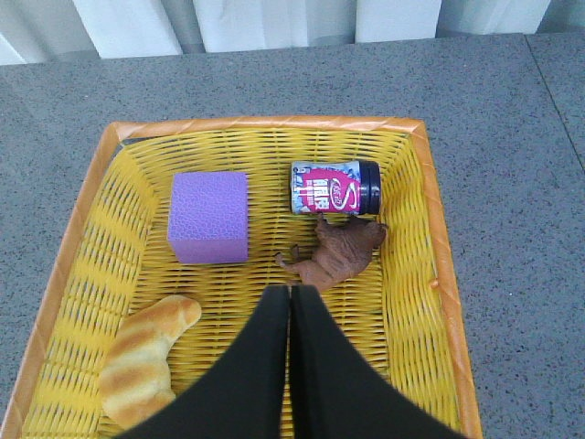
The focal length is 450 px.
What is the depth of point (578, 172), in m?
0.441
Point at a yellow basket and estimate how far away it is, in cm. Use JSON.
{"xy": [397, 311], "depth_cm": 35.9}
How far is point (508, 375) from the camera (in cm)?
35.1
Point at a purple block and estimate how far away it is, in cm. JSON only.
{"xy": [207, 217], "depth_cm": 35.6}
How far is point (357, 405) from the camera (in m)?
0.064
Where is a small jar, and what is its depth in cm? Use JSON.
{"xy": [340, 187], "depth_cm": 38.7}
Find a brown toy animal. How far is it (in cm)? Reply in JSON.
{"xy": [342, 256], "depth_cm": 37.0}
